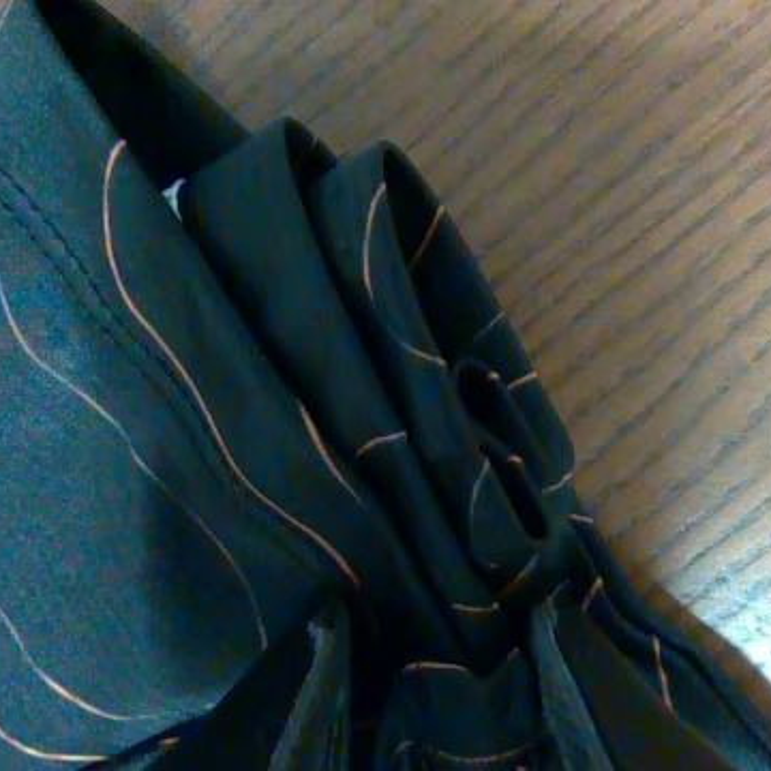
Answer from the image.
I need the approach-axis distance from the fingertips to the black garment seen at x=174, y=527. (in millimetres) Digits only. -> 16
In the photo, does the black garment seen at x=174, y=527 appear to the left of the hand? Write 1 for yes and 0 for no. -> 1
